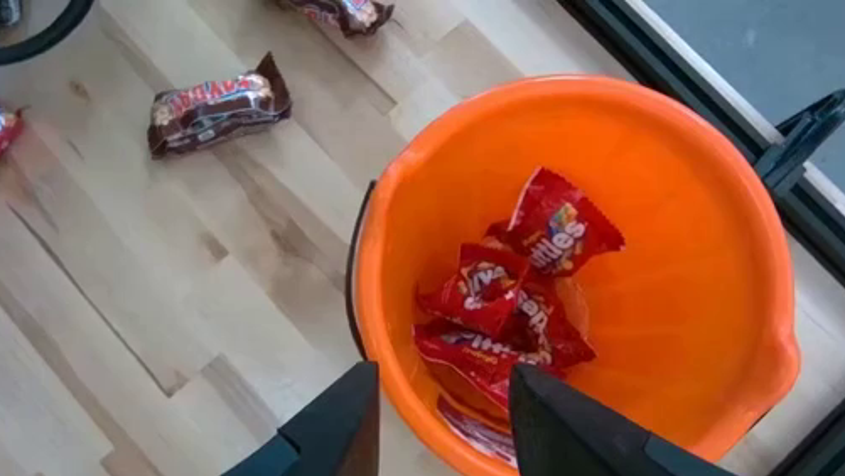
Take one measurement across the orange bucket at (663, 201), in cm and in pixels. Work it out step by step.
Real size ≈ 17.0 cm
Edge pixels: (351, 325), (786, 235)
Size in the image = sqrt((786 - 351)^2 + (325 - 235)^2) = 444 px
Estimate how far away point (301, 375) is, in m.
0.338
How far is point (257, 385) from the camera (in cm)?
33.8
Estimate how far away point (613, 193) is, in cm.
27.0
